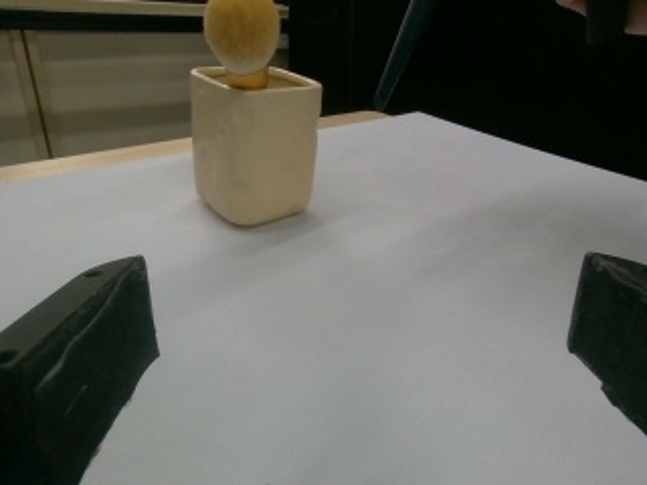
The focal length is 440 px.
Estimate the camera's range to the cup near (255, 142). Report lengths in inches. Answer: I'd say 12.2 inches.
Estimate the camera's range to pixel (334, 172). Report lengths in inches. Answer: I'd say 18.6 inches.
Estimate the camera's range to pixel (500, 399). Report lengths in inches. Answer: I'd say 8.9 inches.
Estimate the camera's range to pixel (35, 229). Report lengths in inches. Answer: I'd say 12.5 inches.
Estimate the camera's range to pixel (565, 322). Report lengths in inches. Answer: I'd say 11.4 inches.
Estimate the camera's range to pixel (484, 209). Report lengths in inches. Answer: I'd say 17.1 inches.
